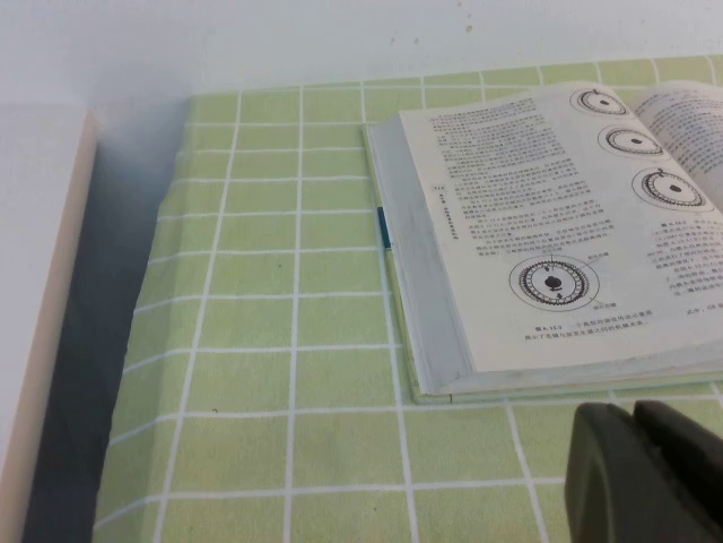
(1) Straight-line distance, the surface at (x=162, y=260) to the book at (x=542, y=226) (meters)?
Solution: Looks like 0.222 meters.
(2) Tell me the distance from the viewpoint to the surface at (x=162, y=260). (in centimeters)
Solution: I'd say 40.4 centimeters.
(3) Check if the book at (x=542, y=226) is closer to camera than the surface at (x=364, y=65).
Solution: Yes
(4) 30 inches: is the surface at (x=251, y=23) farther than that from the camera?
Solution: No
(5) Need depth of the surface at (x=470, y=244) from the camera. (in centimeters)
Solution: Approximately 38.4 centimeters.
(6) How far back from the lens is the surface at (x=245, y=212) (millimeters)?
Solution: Around 438 millimeters.
